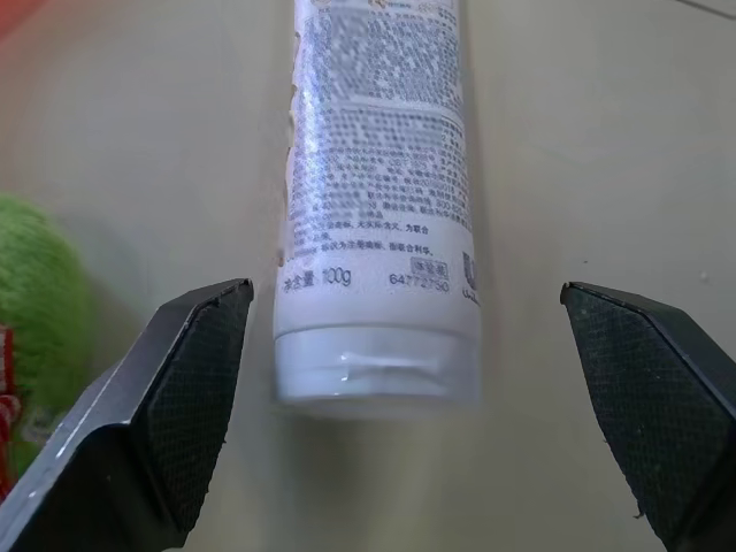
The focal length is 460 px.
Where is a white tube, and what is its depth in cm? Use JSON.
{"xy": [376, 324], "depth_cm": 8.4}
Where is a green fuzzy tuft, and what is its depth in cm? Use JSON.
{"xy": [44, 293], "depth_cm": 8.8}
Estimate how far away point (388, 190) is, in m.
0.096
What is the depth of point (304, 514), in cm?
9.4
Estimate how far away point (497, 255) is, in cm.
12.0
